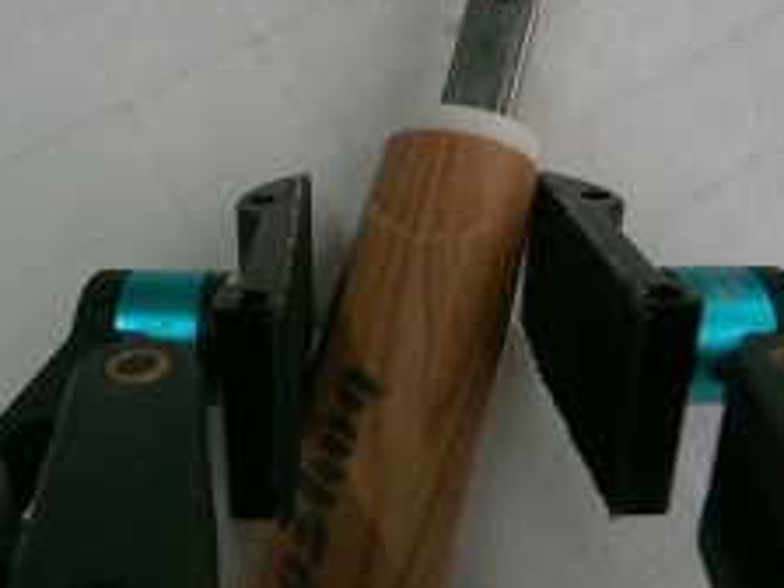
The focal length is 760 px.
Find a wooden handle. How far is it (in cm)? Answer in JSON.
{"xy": [355, 565], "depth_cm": 7.3}
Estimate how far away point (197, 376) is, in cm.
6.4
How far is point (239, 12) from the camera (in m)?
0.13
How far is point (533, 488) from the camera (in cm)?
10.3
